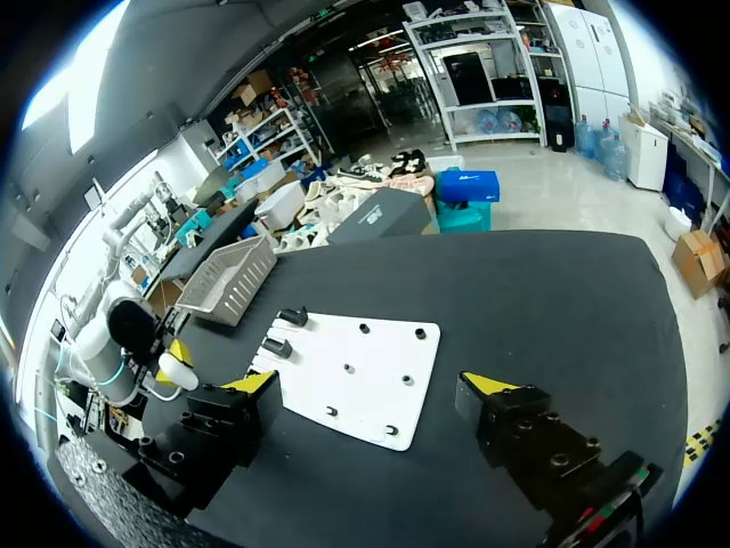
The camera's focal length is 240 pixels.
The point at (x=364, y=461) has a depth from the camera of 0.22 m.
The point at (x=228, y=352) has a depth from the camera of 0.44 m.
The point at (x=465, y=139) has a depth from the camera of 2.35 m.
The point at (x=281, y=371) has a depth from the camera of 0.34 m.
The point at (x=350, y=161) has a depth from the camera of 3.58 m.
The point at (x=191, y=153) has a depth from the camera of 3.31 m.
